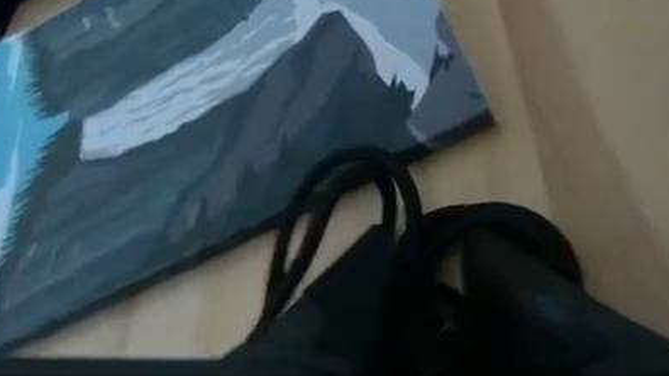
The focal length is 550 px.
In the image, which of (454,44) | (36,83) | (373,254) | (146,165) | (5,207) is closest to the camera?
(373,254)

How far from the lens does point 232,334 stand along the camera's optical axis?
138 mm

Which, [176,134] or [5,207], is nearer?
[176,134]

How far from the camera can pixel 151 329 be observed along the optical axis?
15.1 cm

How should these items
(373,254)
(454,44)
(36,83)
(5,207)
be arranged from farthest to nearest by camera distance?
(36,83)
(5,207)
(454,44)
(373,254)

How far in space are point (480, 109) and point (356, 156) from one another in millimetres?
33

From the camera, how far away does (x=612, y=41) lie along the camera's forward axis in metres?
0.120

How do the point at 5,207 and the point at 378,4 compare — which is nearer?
the point at 378,4

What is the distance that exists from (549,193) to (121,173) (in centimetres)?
13.1

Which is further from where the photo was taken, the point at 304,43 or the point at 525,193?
the point at 304,43

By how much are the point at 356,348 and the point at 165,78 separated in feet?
0.501

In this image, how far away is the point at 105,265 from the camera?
16.5 cm

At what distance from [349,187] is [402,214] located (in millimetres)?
17

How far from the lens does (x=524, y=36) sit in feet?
0.436

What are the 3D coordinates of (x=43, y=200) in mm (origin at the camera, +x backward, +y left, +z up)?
(-193, 97, -4)

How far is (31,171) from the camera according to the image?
204mm

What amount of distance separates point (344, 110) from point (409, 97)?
1.8 centimetres

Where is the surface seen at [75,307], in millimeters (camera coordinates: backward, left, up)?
(-164, 73, -34)

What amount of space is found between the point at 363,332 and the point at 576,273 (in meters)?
0.055

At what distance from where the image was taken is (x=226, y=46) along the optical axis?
18.3 centimetres

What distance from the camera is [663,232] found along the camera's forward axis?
9.8 centimetres

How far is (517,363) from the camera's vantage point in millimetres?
76

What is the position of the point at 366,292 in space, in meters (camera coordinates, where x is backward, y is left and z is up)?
(-0.077, -0.005, -0.014)
